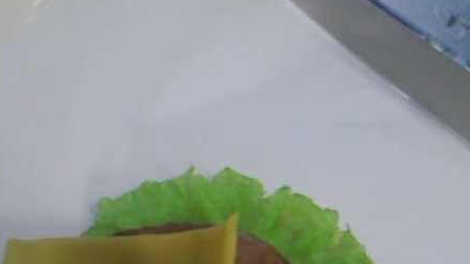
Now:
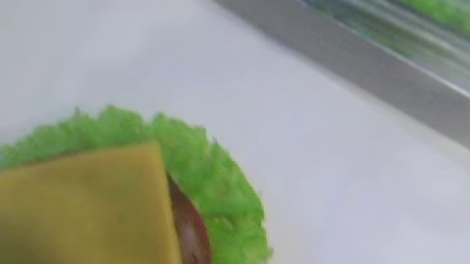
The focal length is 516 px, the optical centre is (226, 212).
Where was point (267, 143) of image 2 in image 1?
[405, 235]
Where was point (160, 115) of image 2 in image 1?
[285, 187]
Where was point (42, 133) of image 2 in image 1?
[149, 190]
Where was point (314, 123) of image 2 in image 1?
[467, 220]
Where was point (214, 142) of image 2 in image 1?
[347, 231]
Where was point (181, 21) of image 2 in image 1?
[318, 80]
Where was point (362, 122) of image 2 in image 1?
out of view
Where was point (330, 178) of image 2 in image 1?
out of view
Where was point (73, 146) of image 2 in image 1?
[180, 211]
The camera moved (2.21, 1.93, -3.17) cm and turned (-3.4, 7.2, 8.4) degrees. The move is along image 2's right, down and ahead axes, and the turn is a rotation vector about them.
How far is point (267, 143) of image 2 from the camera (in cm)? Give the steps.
Same point in image 1: (405, 235)
Lens distortion: small
Without the rotation = (405, 235) rotated by (3.4, -7.2, -8.4) degrees = (334, 183)
Parallax in x = 334 - 267 = 67 px
Pixels from centre = 334 - 226 = 108 px
Depth = (focal length × move right - pixels from centre × move ahead) / parallax = (516 × 2.21 - 108 × (-3.17)) / 67 = (1140.36 - (-342.36)) / 67 = 1482.72 / 67 = 22.1 cm
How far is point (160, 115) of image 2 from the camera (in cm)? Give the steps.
Same point in image 1: (285, 187)
Lens distortion: small
Without the rotation = (285, 187) rotated by (3.4, -7.2, -8.4) degrees = (214, 153)
Parallax in x = 214 - 160 = 54 px
Pixels from centre = 214 - 226 = -12 px
Depth = (focal length × move right - pixels from centre × move ahead) / parallax = (516 × 2.21 - (-12) × (-3.17)) / 54 = (1140.36 - 38.04) / 54 = 1102.32 / 54 = 20.4 cm
